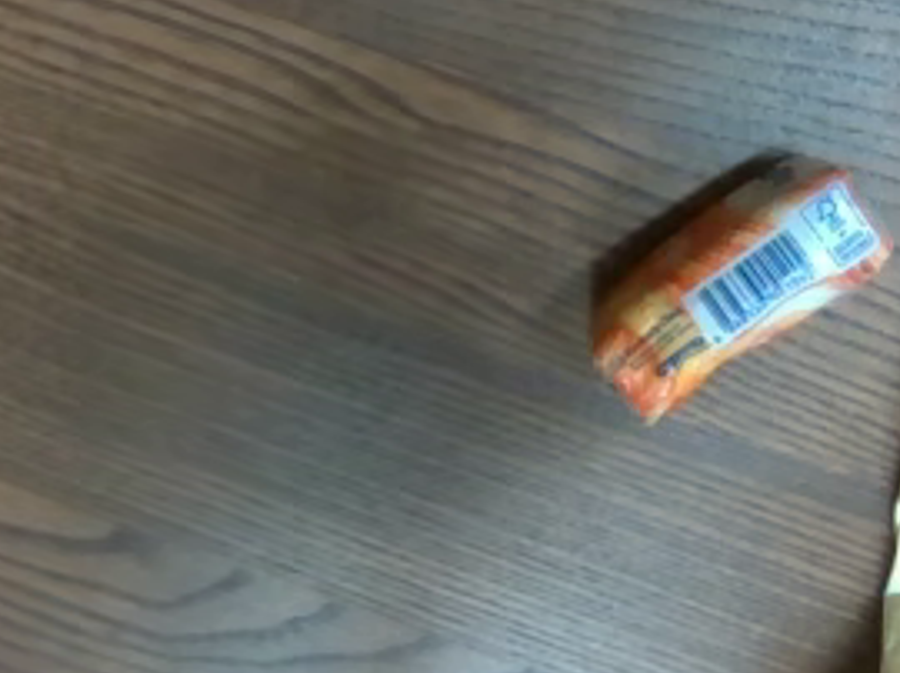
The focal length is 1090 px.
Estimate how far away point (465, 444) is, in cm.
32.1
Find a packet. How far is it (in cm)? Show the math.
Pixel: (785, 244)
Opposite edges: (601, 365), (858, 197)
Size in the image = √((858 - 601)² + (365 - 197)²) = 307 px
Actual size ≈ 7.1 cm
Depth = focal length × actual size / size in the image = 1090 × 7.1 / 307 = 25.2 cm
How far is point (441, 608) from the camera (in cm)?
33.1
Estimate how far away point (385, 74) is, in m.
0.302
